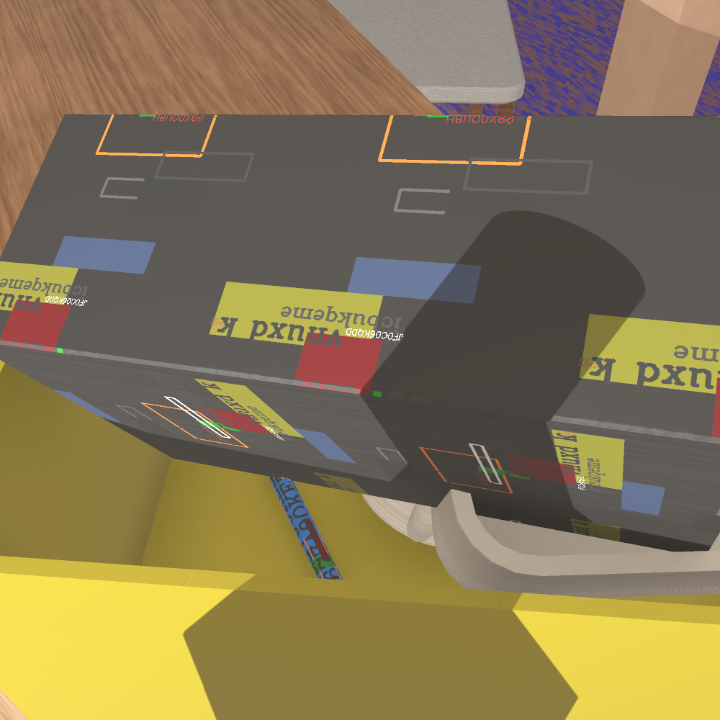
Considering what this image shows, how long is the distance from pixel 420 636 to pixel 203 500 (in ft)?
0.721

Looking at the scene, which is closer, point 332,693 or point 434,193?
point 434,193

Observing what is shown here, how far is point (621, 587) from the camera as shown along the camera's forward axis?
225 millimetres

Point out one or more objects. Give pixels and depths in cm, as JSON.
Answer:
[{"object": "pen", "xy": [305, 529], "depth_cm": 36.9}]

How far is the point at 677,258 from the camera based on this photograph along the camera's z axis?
0.466 ft

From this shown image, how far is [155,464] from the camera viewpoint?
0.380m

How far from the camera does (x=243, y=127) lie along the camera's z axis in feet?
0.612

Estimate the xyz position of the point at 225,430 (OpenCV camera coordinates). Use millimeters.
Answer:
(-36, 19, 211)

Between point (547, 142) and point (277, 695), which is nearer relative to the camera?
point (547, 142)

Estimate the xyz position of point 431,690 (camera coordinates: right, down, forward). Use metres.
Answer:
(0.020, 0.093, 0.219)

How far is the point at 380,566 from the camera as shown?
0.367 meters

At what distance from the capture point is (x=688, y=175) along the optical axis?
148mm

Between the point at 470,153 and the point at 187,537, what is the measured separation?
0.890ft

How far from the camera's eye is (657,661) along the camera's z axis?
0.634ft

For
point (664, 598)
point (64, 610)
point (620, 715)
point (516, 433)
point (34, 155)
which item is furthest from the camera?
point (34, 155)

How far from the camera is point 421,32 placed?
1.445 m

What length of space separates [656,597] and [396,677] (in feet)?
0.629

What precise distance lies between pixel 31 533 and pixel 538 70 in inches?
91.21
